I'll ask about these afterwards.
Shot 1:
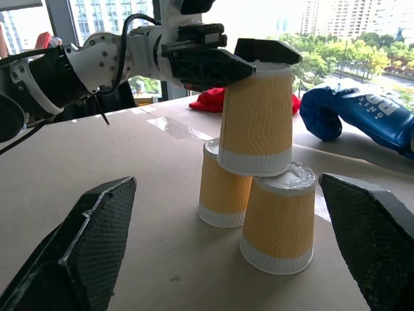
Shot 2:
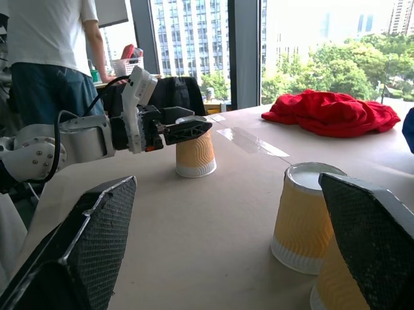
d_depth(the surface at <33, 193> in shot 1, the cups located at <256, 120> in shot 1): 15.7 centimeters
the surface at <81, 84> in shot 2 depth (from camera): 109.0 centimeters
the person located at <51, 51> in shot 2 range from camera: 102.0 centimeters
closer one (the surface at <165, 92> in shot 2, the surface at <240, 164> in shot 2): the surface at <240, 164> in shot 2
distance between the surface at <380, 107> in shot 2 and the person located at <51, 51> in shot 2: 113.3 centimeters
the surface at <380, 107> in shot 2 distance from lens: 52.6 centimeters
